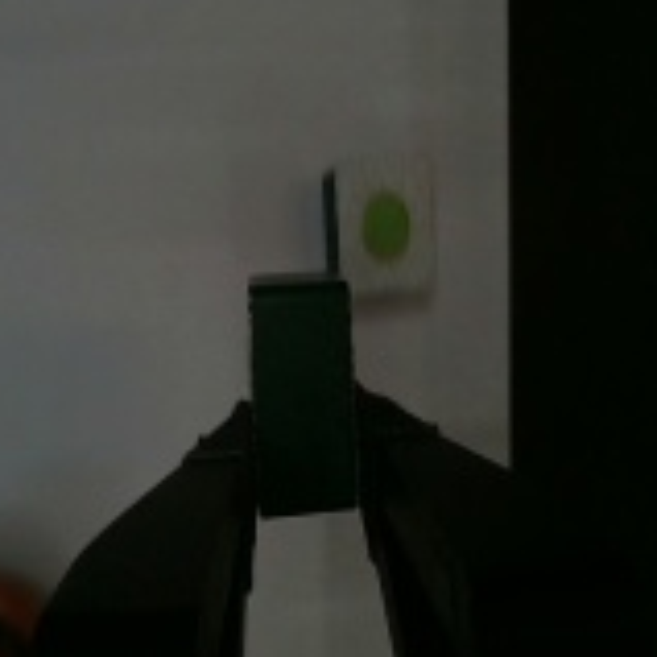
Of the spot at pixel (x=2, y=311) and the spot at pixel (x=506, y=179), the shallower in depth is the spot at pixel (x=2, y=311).
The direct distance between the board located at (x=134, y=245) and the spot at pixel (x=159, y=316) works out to 0.022 metres.
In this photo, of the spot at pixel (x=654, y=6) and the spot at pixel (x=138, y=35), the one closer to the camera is the spot at pixel (x=138, y=35).
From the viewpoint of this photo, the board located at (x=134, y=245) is 0.240 metres away.
